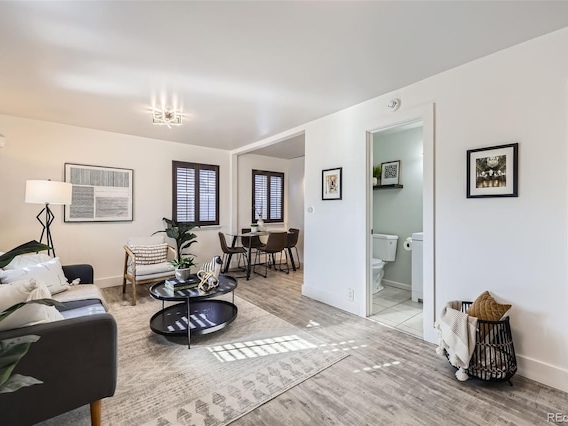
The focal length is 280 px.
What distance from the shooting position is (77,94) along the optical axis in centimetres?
293

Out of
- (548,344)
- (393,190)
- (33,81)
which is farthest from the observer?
(393,190)

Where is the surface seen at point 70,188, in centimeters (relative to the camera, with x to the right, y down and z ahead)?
(-252, -29, 336)

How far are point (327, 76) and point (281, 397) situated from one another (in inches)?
100

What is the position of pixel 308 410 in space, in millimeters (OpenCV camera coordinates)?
(151, 1197, 1679)

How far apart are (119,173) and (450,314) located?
4.75 metres

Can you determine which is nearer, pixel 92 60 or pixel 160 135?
pixel 92 60

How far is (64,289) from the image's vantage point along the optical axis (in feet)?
8.83

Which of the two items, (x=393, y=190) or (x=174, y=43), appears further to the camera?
(x=393, y=190)

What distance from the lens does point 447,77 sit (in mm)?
2349

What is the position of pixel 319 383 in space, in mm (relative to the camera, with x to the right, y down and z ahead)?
(251, 1192, 1935)

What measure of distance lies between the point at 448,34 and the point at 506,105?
701 millimetres

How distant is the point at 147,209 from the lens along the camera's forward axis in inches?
188

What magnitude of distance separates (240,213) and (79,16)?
4.42m

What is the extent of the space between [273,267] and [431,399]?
4.27m

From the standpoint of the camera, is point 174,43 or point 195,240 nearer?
point 174,43

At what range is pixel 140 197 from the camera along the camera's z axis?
4.70m

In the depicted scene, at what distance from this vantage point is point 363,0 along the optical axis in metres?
1.57

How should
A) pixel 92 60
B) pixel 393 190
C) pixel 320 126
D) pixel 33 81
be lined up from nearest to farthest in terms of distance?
1. pixel 92 60
2. pixel 33 81
3. pixel 320 126
4. pixel 393 190

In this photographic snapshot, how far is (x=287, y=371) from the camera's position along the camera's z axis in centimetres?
208

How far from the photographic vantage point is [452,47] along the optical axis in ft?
6.61

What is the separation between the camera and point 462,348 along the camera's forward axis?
1.86 metres

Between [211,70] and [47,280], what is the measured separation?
7.77ft
